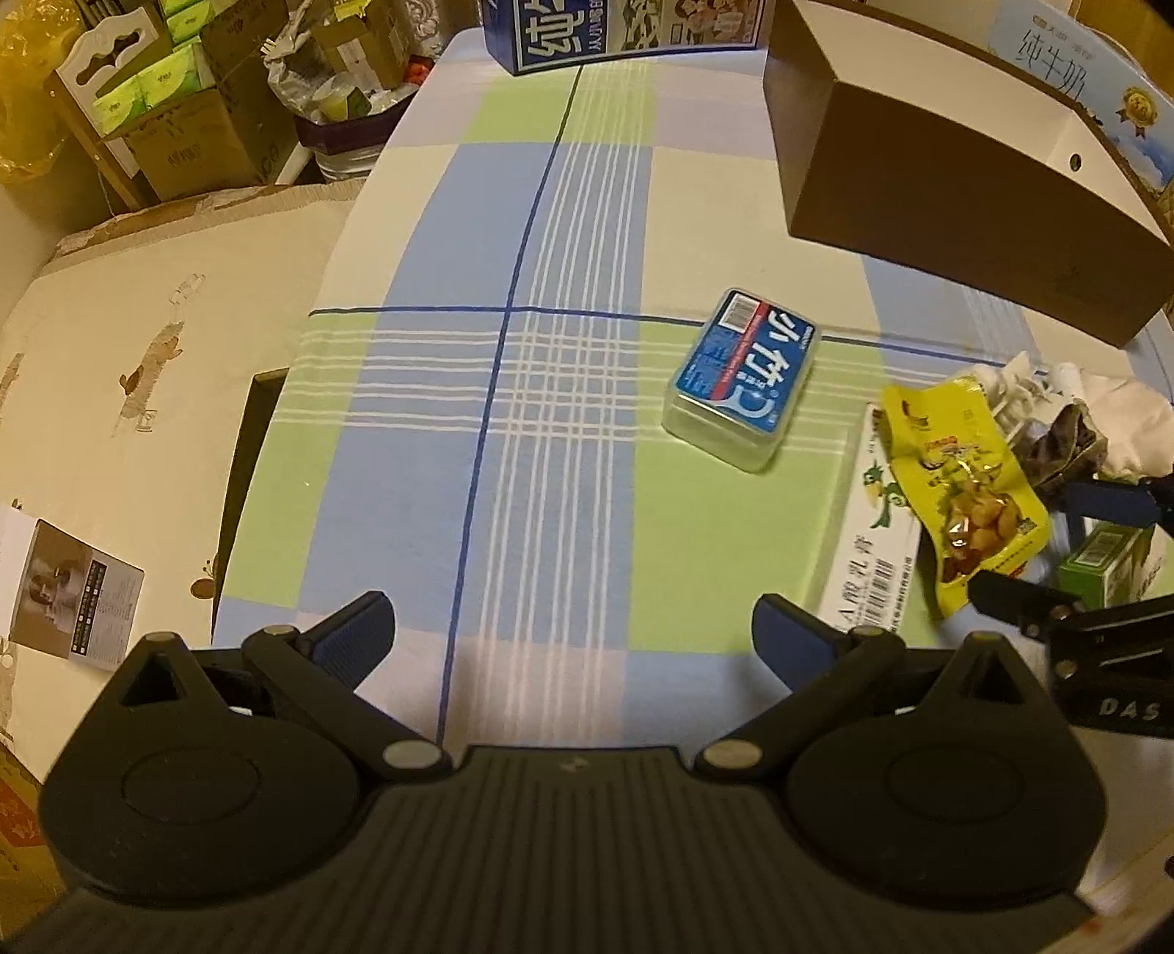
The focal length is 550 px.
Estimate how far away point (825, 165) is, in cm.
25.8
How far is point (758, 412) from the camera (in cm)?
22.7
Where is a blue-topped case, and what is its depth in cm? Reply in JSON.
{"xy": [742, 385], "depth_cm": 23.4}
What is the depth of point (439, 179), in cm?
34.6
